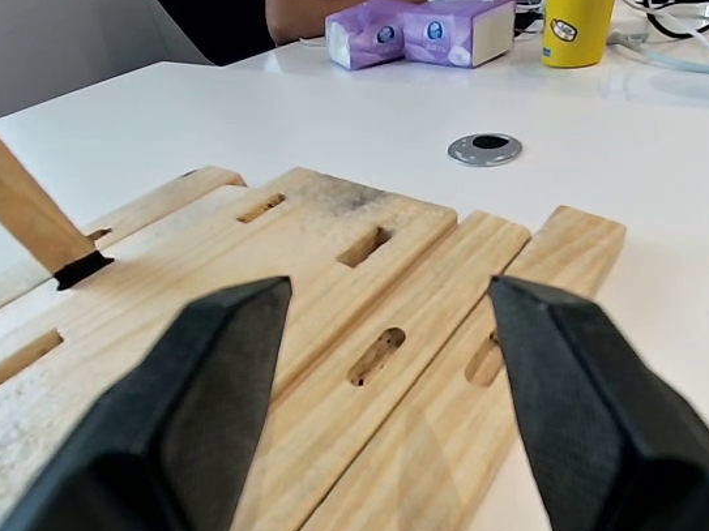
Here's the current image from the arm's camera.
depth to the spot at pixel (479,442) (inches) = 4.7
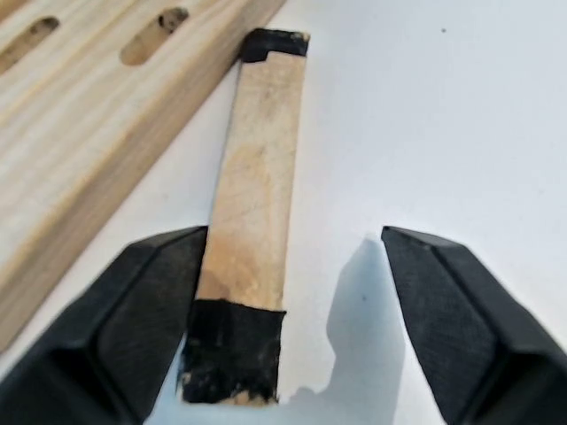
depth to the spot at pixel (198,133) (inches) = 4.4
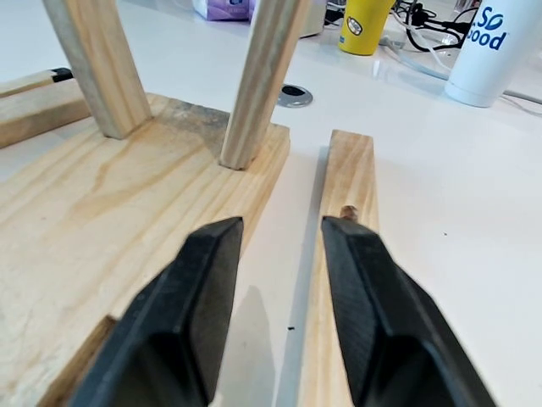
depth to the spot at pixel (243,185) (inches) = 6.3
